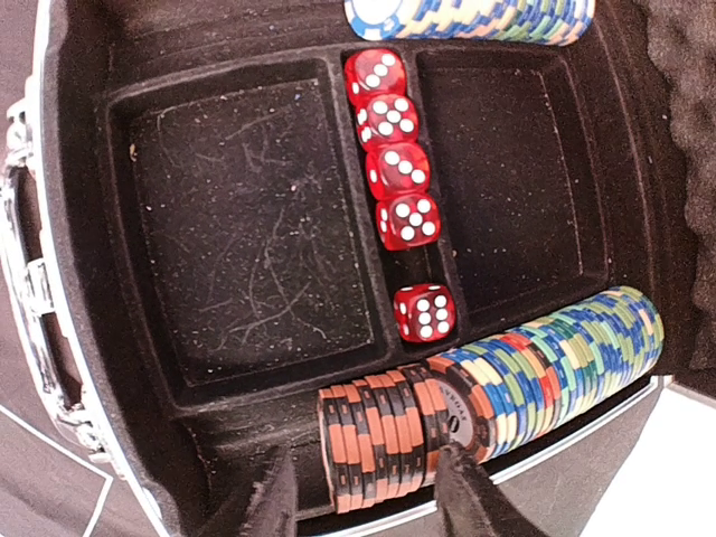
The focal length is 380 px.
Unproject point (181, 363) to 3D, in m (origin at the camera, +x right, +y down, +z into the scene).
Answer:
(-0.058, 0.032, 0.113)

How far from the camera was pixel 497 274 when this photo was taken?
5.34 inches

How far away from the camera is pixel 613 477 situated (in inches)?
6.87

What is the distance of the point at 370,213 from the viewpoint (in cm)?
12.0

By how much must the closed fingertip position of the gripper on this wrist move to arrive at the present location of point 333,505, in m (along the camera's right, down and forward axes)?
(-0.009, 0.017, 0.003)

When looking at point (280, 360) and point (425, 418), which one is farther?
point (280, 360)

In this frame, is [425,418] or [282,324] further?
[282,324]

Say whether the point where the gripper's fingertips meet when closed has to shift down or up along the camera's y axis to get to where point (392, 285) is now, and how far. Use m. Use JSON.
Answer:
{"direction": "up", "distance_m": 0.046}

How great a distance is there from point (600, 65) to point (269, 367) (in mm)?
163

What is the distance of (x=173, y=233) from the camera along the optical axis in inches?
4.33

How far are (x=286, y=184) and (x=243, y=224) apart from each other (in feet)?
0.061

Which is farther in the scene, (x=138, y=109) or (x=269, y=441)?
(x=269, y=441)

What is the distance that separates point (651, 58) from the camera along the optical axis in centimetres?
10.7

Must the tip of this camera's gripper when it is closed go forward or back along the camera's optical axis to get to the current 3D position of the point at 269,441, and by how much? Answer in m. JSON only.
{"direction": "forward", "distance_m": 0.028}

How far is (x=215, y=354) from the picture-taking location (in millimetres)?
115

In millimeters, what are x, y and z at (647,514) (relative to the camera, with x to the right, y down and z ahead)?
(225, 194, 195)

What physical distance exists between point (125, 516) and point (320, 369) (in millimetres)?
109

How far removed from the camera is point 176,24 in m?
0.103

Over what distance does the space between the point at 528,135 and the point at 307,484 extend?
0.502 ft

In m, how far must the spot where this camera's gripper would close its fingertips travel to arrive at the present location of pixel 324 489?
0.031

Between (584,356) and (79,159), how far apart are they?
0.161 metres

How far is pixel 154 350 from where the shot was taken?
0.099m

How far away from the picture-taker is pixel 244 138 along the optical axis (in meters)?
0.113

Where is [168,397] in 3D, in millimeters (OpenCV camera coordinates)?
(-58, 39, 100)

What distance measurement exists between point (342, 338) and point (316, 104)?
7.8 cm
